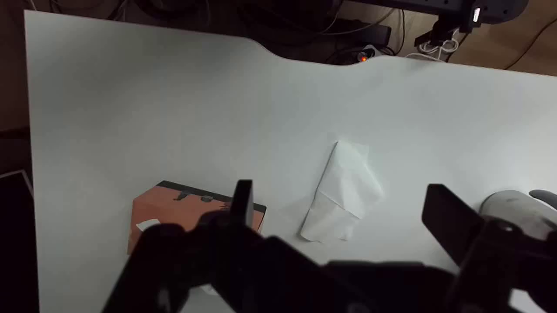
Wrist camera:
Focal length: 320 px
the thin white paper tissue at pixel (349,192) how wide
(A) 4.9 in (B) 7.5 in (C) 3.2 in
(A)
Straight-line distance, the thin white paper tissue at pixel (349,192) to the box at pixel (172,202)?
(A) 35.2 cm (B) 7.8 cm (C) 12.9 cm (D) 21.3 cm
(A)
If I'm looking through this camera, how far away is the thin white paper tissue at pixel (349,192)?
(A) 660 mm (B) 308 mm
(A)
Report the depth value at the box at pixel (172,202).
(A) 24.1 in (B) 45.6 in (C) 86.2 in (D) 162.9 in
(A)
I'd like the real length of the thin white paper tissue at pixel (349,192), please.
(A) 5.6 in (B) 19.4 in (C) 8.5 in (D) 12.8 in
(C)
